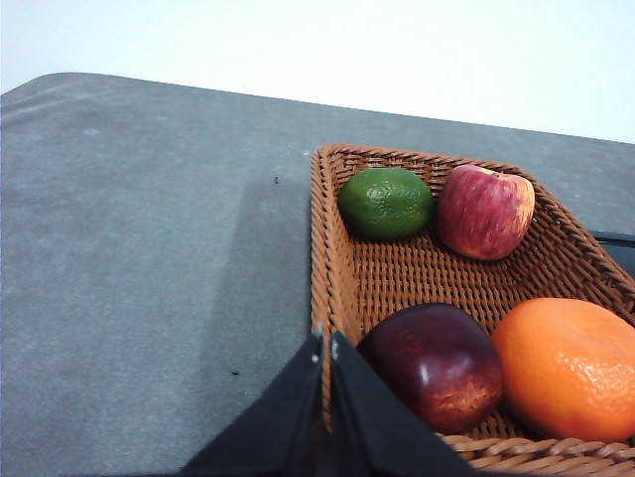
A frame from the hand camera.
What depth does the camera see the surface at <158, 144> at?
0.503 m
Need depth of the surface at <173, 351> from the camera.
0.263 m
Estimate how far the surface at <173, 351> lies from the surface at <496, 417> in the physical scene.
0.184 m
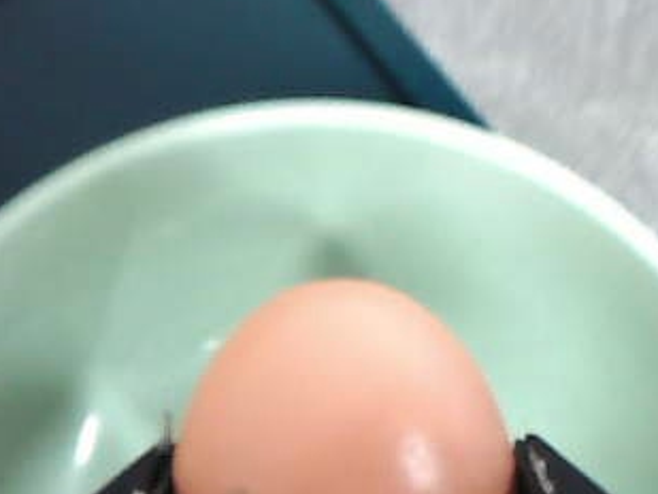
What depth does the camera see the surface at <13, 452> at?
0.164 m
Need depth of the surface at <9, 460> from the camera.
0.164 m
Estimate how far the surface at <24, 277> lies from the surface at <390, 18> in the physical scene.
0.108 m
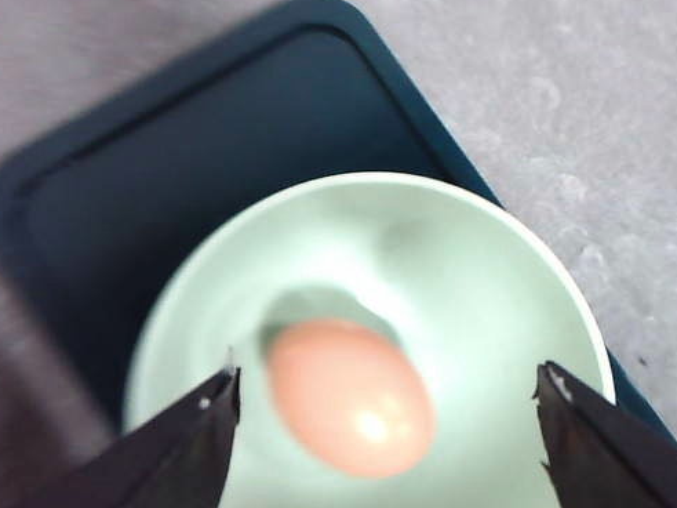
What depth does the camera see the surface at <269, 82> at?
0.254 m
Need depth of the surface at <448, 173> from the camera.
0.249 m
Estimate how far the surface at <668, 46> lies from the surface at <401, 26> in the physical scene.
0.122 m
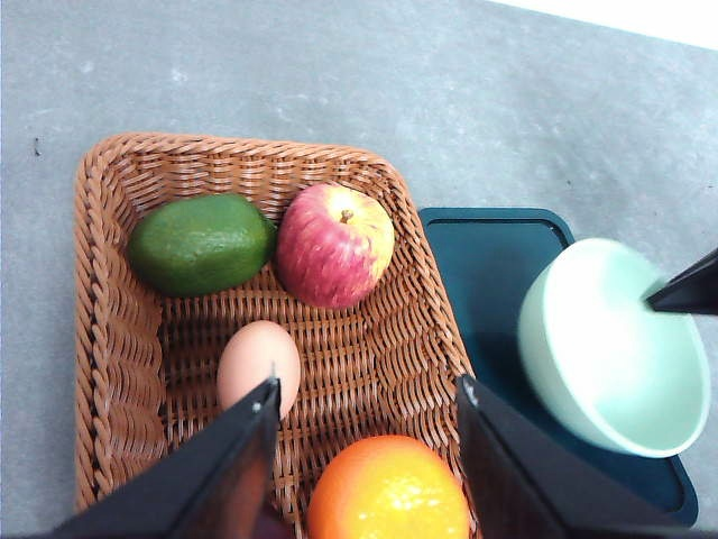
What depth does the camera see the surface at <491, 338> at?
0.390 m
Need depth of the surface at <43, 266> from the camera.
0.305 m
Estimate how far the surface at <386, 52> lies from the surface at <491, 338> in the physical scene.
0.327 m
